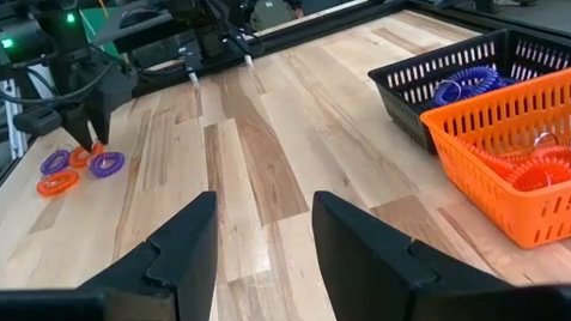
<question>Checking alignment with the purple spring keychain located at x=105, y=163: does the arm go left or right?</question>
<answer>left</answer>
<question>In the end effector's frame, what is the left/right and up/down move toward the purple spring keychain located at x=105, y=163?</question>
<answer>left by 18.1 cm, down by 15.3 cm</answer>
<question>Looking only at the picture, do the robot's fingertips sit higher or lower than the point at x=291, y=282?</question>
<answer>higher</answer>
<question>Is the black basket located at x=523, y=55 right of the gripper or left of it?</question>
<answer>right</answer>
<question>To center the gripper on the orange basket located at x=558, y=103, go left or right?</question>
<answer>right</answer>
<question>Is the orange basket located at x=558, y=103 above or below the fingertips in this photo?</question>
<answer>above</answer>
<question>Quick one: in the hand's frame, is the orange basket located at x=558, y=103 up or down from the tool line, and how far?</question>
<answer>down by 2.4 cm</answer>
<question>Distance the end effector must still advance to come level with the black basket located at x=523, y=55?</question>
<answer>about 29.0 cm</answer>
